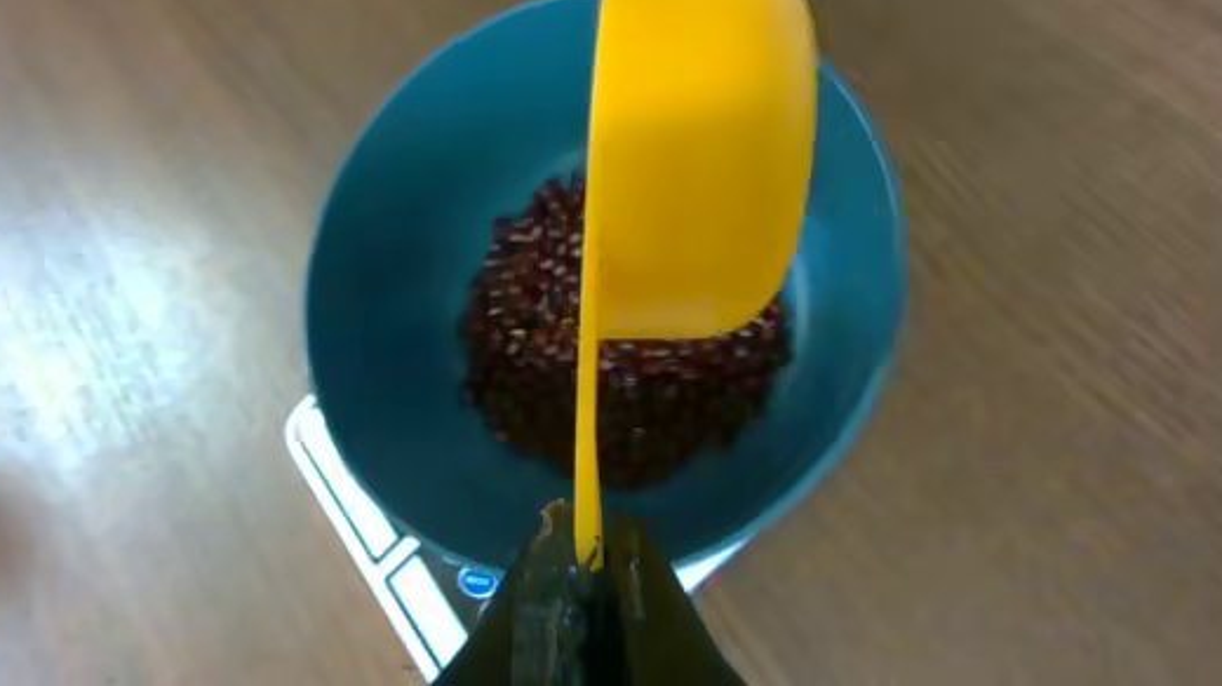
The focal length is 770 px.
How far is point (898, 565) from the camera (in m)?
0.256
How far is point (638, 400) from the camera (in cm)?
24.8
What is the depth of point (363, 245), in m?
0.244
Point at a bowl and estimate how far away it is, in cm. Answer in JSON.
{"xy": [379, 214], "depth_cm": 24.8}
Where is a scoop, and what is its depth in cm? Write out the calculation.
Location: (696, 120)
Endpoints: (585, 245), (788, 260)
Apparent size = √((788 - 585)² + (260 - 245)²) = 204 px
Actual size ≈ 2.7 cm
Depth = focal length · actual size / apparent size = 770 · 2.7 / 204 = 10.2 cm
